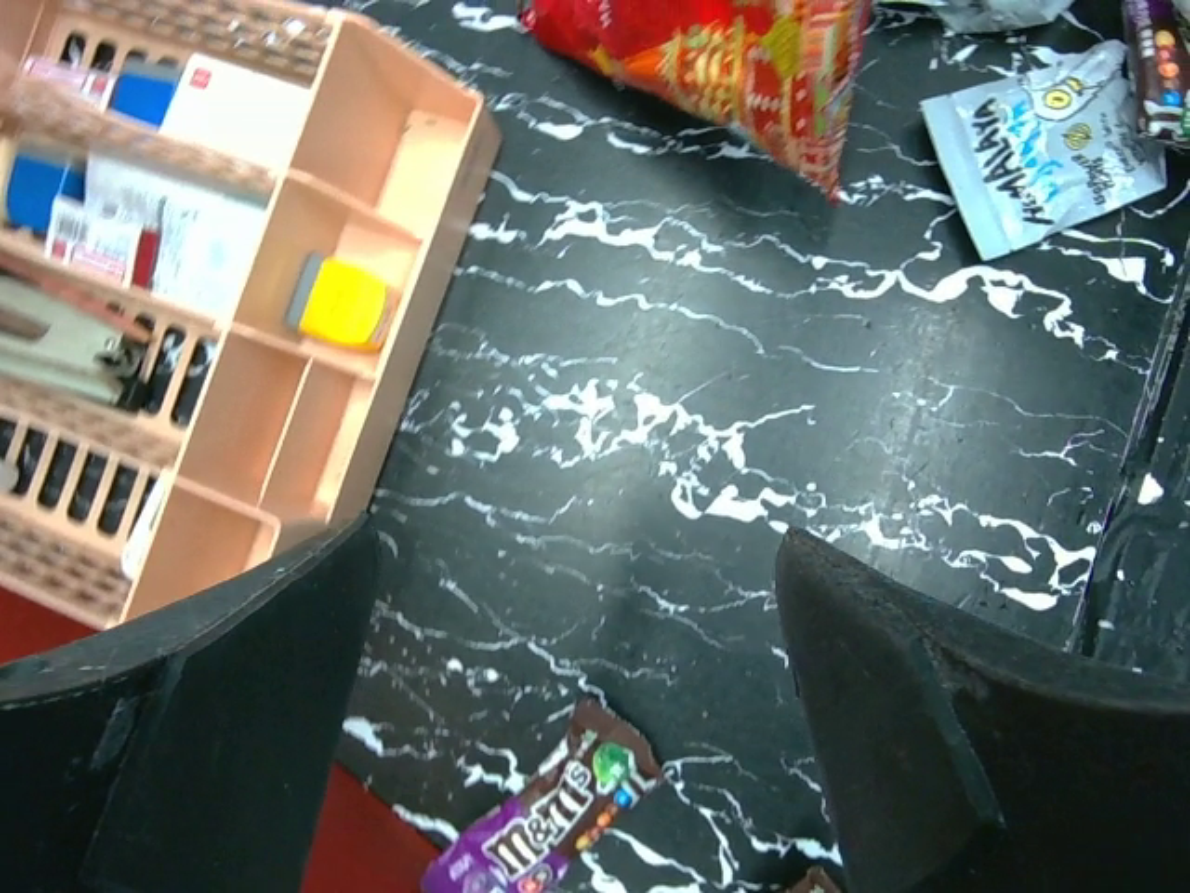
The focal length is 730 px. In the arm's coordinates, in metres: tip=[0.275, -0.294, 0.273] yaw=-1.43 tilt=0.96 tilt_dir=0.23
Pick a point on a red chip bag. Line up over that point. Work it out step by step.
Red chip bag: at (763, 66)
Going straight down, the gripper lands at: (639, 523)
Gap right in the picture ≈ 0.059 m
Gap up in the picture ≈ 0.192 m
Picture right, in the arm's axes = (cos(yaw), sin(yaw)) = (cos(-1.43), sin(-1.43)) = (0.140, -0.990)
Picture up, in the arm's axes = (-sin(yaw), cos(yaw)) = (0.990, 0.140)
Move = gap right * picture right + gap up * picture up = 0.059 * (0.140, -0.990) + 0.192 * (0.990, 0.140) = (0.198, -0.032) m
Target = tip + move = (0.275, -0.294) + (0.198, -0.032) = (0.473, -0.326) m
Distance to move = sqrt(0.198^2 + (-0.032)^2) = 0.201 m
Lined up before the move (within 0.02 m)? 0.201 >= 0.02, so no
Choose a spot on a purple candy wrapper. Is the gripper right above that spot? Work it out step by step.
Purple candy wrapper: at (527, 841)
Going straight down, the gripper lands at: (639, 523)
Gap right in the picture ≈ -0.056 m
Gap up in the picture ≈ -0.163 m
Picture right, in the arm's axes = (cos(yaw), sin(yaw)) = (cos(-1.43), sin(-1.43)) = (0.140, -0.990)
Picture up, in the arm's axes = (-sin(yaw), cos(yaw)) = (0.990, 0.140)
Move = gap right * picture right + gap up * picture up = -0.056 * (0.140, -0.990) + (-0.163) * (0.990, 0.140) = (-0.169, 0.033) m
Target = tip + move = (0.275, -0.294) + (-0.169, 0.033) = (0.106, -0.261) m
Distance to move = sqrt((-0.169)^2 + 0.033^2) = 0.172 m
Lined up (within 0.02 m)? 0.172 >= 0.02, so no
